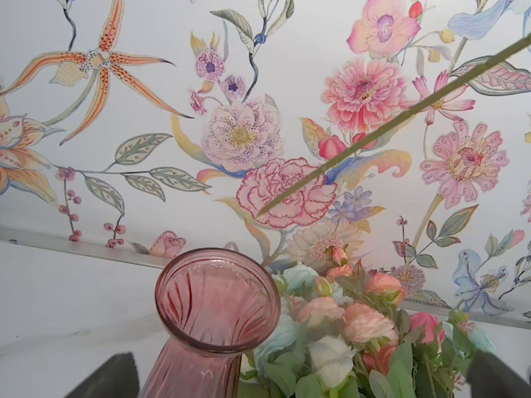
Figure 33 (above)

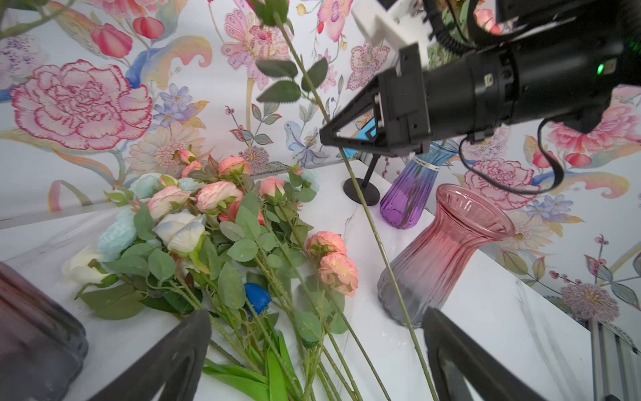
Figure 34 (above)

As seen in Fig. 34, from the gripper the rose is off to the left.
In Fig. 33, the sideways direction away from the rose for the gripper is left.
